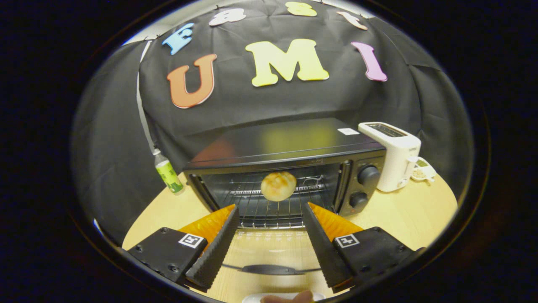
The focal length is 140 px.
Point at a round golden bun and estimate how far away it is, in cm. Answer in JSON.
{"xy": [278, 186], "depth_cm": 23.4}
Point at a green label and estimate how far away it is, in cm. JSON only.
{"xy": [168, 172], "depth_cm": 35.7}
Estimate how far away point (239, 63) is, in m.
0.47
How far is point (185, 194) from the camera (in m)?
0.39
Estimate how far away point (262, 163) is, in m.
0.16
